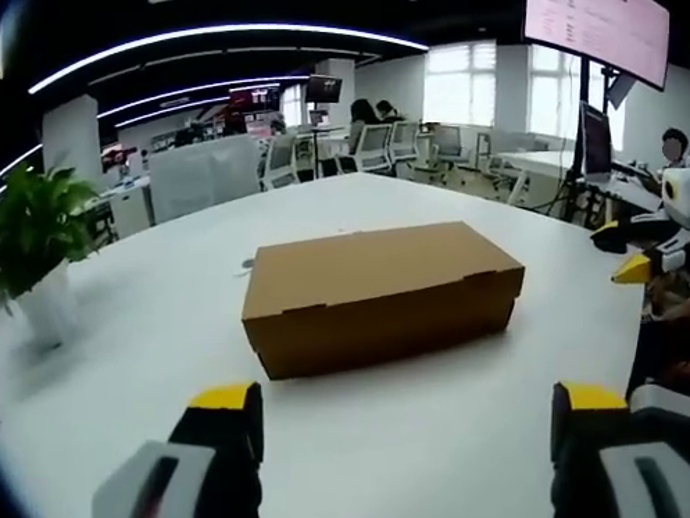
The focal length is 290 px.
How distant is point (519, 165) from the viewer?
74.11 inches

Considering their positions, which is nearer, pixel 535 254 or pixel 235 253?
pixel 535 254

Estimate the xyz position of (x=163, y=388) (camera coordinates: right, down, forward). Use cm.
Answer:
(-22.8, 15.0, 28.1)

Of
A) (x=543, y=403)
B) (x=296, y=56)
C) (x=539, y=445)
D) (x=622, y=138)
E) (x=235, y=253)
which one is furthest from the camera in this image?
(x=296, y=56)

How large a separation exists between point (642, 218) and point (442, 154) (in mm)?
4475

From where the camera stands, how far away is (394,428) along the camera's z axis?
9.07 inches

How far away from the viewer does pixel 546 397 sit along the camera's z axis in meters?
0.221

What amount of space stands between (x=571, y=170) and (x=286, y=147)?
238.2 cm

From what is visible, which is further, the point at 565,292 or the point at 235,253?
the point at 235,253

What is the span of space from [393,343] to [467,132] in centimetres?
513.6

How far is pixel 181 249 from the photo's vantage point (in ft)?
2.141

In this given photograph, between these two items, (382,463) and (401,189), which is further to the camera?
(401,189)

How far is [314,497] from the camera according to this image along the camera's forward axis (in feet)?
0.577

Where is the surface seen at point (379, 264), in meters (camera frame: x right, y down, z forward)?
(0.037, 0.006, 0.315)

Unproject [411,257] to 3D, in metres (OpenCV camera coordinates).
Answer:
(0.074, -0.002, 0.323)

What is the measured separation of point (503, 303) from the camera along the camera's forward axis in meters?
0.300

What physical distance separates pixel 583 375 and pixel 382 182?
0.948 metres

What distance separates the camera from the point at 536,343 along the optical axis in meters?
0.289

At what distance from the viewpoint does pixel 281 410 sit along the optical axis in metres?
0.259

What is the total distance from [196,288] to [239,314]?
13.9 cm

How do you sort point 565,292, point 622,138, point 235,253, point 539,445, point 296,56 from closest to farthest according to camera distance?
point 539,445, point 565,292, point 235,253, point 622,138, point 296,56

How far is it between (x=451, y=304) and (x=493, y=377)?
0.302 ft

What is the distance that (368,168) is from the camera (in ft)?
10.132
